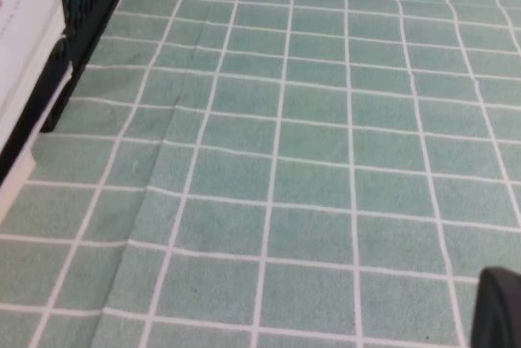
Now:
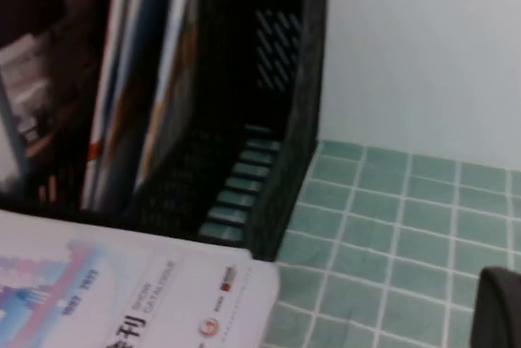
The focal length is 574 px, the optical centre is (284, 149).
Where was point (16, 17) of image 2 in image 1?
out of view
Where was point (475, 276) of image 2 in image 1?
[311, 61]
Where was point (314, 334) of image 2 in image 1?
[135, 121]
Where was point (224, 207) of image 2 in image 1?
hidden
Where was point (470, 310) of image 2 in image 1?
[305, 87]
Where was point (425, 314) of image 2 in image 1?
[258, 94]
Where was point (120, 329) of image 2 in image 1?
out of view
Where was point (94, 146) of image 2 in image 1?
out of view
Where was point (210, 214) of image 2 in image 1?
hidden
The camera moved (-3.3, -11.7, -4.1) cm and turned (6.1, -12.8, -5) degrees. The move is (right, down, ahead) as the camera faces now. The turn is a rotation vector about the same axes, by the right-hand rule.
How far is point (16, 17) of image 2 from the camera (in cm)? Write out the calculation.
Match in image 1: out of view, so can't triangulate
Depth by eye ≈ 38.5 cm
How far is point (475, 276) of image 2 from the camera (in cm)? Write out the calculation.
Match in image 1: (311, 61)
Lens distortion: small
Corrected for the turn = (311, 61) rotated by (-6.1, 12.8, 5) degrees = (447, 129)
Shift in y = 129 − 276 = -147 px
Pixels from centre = 129 − 149 = -20 px
Depth = (focal length × move down − pixels from centre × move ahead) ÷ shift = (574 × (-11.7) − (-20) × (-4.1)) ÷ (-147) = (-6715.8 − 82) ÷ (-147) = -6797.8 ÷ (-147) = 46.2 cm
